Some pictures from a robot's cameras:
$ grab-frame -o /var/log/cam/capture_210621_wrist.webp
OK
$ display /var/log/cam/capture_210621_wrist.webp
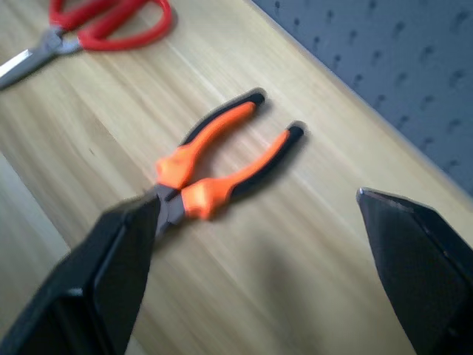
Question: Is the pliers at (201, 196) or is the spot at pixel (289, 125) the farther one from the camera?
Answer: The spot at pixel (289, 125)

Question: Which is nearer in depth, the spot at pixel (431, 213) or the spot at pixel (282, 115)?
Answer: The spot at pixel (431, 213)

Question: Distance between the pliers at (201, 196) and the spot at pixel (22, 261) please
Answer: 10.0 centimetres

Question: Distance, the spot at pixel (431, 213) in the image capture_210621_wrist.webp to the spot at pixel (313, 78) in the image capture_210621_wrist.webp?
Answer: 19.1 centimetres

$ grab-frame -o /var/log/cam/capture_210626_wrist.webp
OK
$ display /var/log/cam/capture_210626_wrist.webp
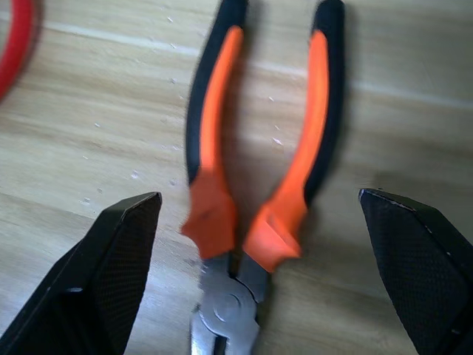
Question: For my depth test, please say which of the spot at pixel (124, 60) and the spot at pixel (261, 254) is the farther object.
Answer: The spot at pixel (124, 60)

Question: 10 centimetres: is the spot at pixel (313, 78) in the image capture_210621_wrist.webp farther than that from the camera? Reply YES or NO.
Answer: YES

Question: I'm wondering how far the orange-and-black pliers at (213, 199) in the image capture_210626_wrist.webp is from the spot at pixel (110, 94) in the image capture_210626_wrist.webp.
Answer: 7.3 centimetres

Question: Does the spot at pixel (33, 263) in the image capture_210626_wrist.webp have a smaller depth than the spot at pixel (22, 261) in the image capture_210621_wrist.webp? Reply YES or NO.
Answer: YES

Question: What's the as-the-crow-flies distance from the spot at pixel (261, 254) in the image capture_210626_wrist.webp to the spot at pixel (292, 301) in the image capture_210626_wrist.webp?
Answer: 2.5 centimetres

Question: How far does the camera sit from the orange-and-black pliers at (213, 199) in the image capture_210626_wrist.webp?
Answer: 10.7 centimetres

